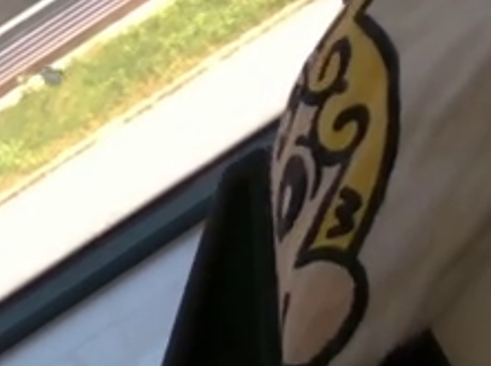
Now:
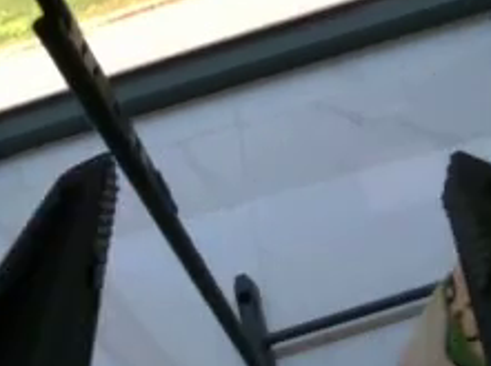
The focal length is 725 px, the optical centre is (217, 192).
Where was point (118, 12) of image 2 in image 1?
out of view
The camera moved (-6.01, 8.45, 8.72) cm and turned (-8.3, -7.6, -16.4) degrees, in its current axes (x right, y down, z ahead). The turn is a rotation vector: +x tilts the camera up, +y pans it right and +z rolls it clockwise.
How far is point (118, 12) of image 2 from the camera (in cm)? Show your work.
Match in image 1: out of view, so can't triangulate
Depth ≈ 207.0 cm
